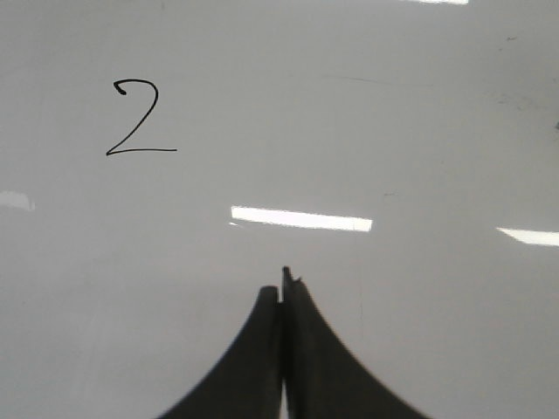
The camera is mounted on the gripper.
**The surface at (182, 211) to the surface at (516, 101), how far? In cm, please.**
Roughly 29.5 cm

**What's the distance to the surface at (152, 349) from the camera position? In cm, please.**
Roughly 33.8 cm

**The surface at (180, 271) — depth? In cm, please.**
Roughly 34.6 cm

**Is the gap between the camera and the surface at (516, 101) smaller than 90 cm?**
Yes

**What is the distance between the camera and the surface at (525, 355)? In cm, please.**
Roughly 33.5 cm

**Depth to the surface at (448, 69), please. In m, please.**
Roughly 0.372 m

